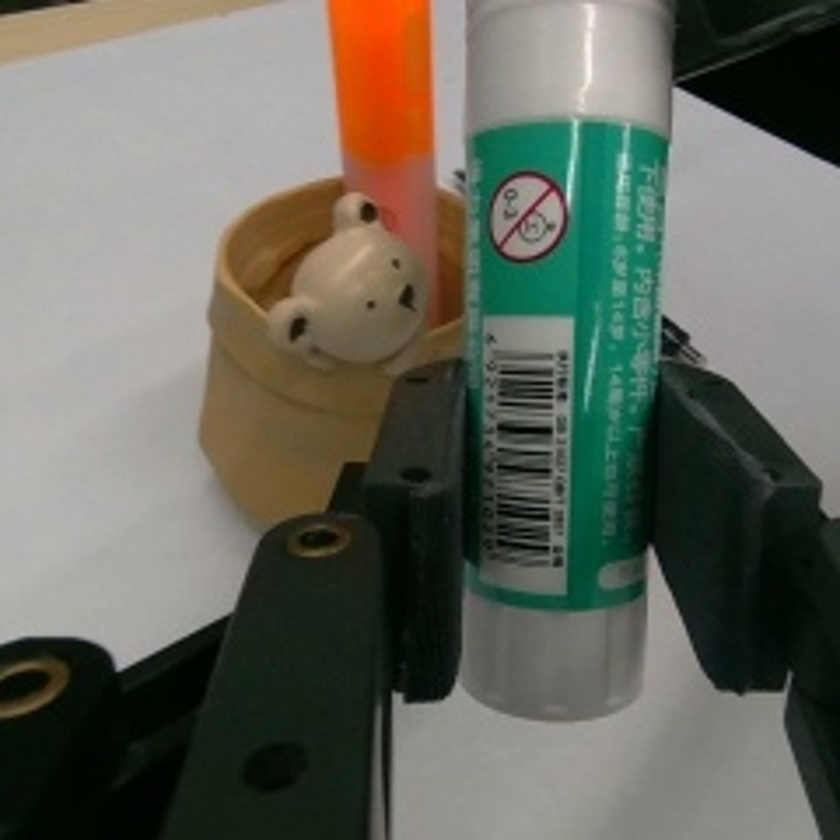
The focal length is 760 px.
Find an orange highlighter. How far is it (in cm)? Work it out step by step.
Pixel: (393, 47)
Opposite edges: (346, 162), (433, 158)
Size in the image = √((433 − 346)² + (162 − 158)²) = 87 px
Actual size ≈ 2.2 cm
Depth = focal length × actual size ÷ size in the image = 760 × 2.2 ÷ 87 = 19.2 cm
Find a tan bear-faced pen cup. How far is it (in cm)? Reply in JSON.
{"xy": [295, 407], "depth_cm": 17.6}
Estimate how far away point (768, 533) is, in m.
0.070
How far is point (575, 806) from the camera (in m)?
0.185
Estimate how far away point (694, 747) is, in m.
0.199
